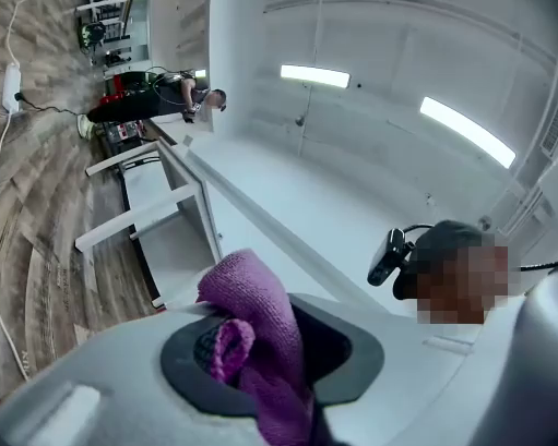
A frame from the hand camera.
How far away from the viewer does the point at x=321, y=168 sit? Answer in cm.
Around 267.6 cm
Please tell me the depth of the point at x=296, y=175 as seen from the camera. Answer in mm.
Around 2429 mm
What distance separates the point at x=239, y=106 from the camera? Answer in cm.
Around 299.4 cm
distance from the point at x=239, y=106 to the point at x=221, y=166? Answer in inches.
Around 68.3 in
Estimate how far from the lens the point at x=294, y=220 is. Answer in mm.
Around 1768 mm
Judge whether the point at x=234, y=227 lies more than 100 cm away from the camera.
Yes
